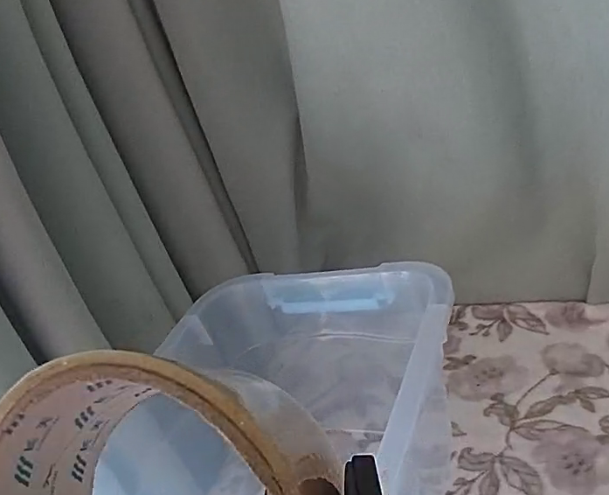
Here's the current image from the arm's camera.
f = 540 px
If I'm looking through this camera, how far away is the surface at (327, 333)? Answer: 43.0 centimeters.
If I'm looking through this camera, how far away is the surface at (79, 233)? Answer: 43.4 centimeters.
If I'm looking through this camera, how far away is the surface at (467, 236)? Answer: 50.9 centimeters.
If I'm looking through this camera, how far away is the surface at (222, 74)? Answer: 49.4 centimeters.
If I'm looking through this camera, how far away is the surface at (103, 46)? Answer: 45.8 centimeters.
